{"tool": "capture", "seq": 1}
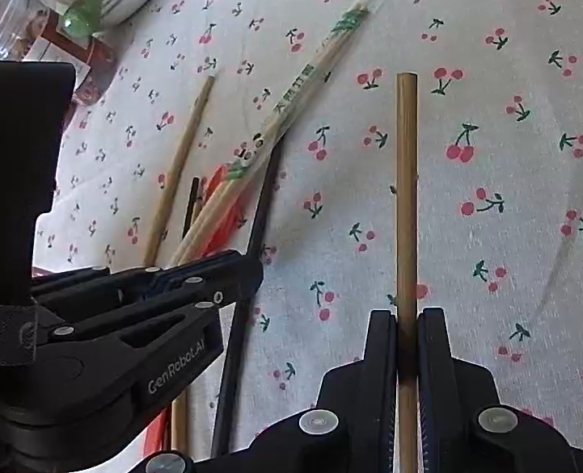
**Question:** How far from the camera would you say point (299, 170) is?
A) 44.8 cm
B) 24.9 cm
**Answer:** B

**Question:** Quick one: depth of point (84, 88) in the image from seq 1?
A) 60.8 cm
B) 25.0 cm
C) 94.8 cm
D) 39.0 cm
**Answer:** D

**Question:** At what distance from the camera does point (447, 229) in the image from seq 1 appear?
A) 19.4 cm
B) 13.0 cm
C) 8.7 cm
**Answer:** A

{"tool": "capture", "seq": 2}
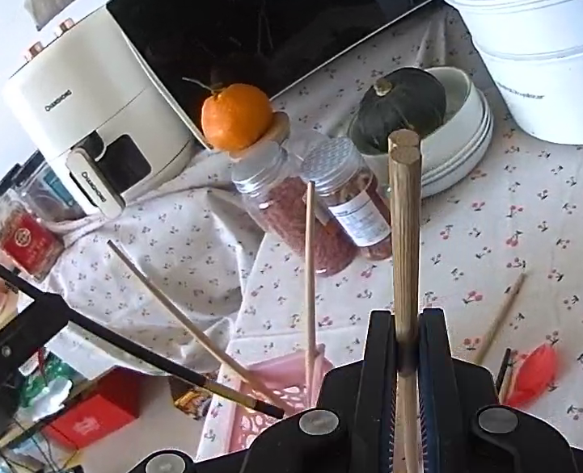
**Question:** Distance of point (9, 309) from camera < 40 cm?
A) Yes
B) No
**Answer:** B

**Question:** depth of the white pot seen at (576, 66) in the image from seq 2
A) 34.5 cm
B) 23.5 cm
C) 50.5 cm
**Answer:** A

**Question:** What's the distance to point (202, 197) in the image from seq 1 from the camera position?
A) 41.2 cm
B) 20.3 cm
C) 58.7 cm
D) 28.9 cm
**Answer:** D

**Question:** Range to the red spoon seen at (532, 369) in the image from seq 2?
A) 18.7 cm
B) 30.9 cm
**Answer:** B

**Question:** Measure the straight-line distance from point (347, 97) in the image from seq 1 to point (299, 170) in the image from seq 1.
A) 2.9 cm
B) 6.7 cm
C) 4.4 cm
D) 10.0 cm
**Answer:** C

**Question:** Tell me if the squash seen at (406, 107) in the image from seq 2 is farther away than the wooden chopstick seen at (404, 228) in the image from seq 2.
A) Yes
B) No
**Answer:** A

